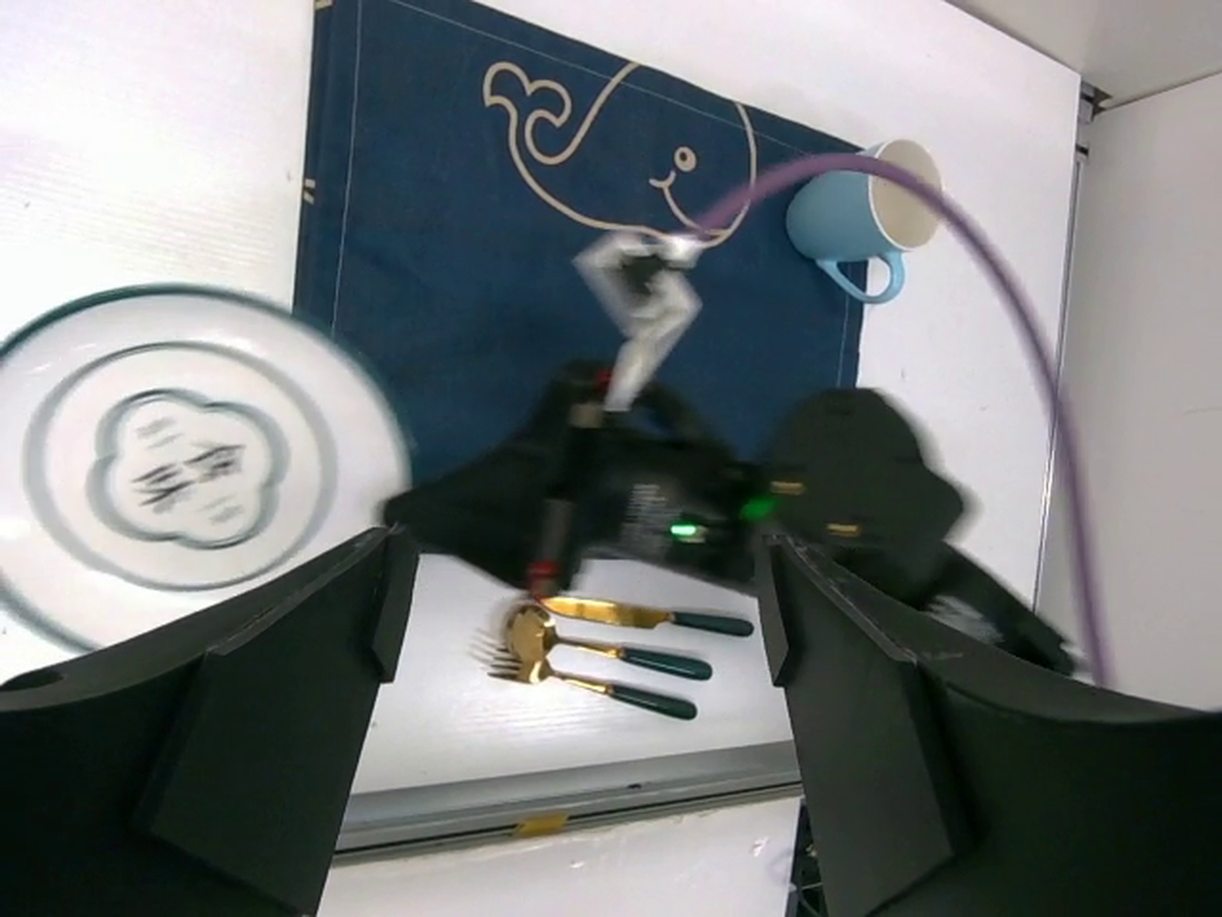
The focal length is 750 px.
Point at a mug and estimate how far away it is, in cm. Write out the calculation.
Pixel: (850, 214)
Edges: (827, 273), (888, 182)
Apparent span = √((888 − 827)² + (273 − 182)²) = 110 px
Real span ≈ 8.3 cm
Depth = focal length × real span ÷ apparent span = 750 × 8.3 ÷ 110 = 56.6 cm
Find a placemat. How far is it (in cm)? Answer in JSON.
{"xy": [482, 142], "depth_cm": 50.3}
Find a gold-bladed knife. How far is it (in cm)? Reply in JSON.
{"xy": [592, 610], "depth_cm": 56.2}
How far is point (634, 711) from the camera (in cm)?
58.6
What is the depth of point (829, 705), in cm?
10.8
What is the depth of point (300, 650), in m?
0.105
